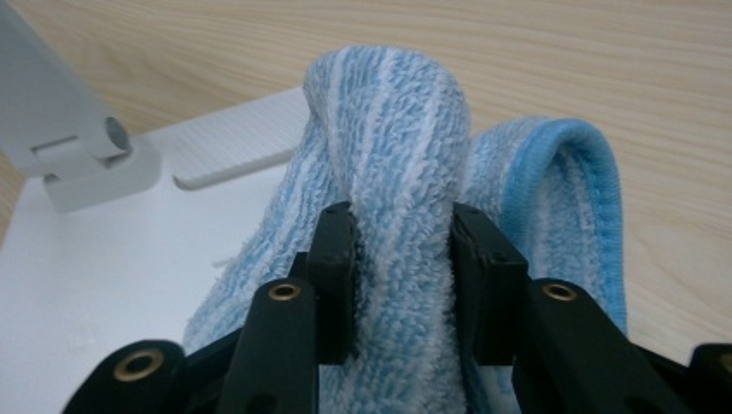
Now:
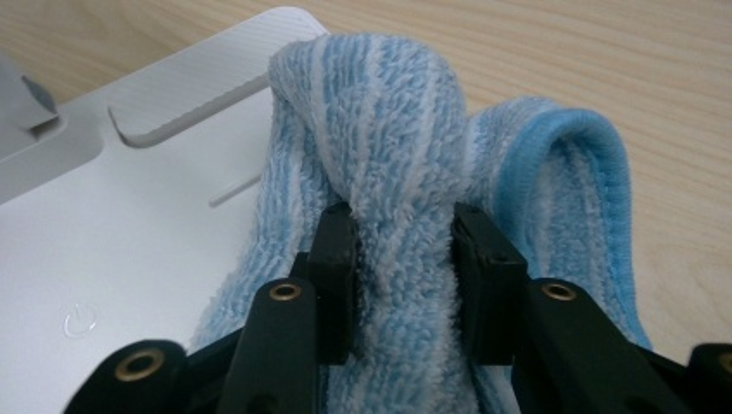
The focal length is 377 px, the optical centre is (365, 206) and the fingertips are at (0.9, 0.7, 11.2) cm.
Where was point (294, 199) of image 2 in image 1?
[299, 199]
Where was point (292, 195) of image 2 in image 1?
[295, 194]
